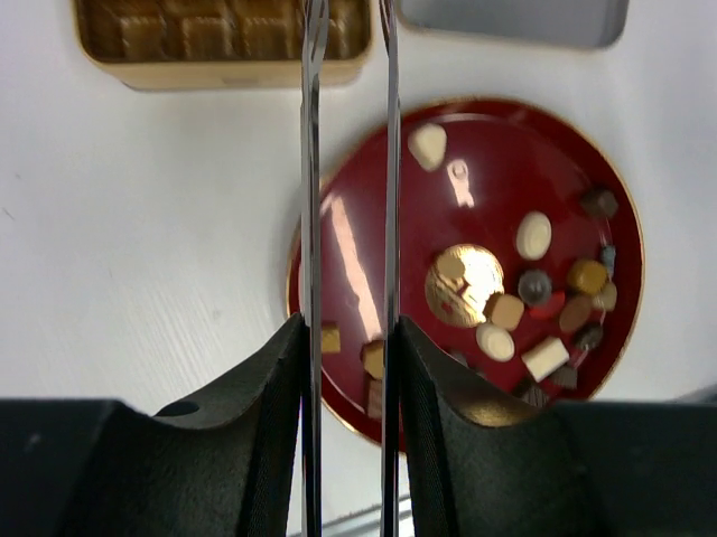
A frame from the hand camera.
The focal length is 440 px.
Looking at the round dark-red plate, how wide is it?
(A) 13.2 cm
(B) 8.5 cm
(C) 20.4 cm
C
How far off is the round dark-red plate from whoever took this picture?
(A) 15.6 cm
(B) 36.2 cm
(C) 23.7 cm
B
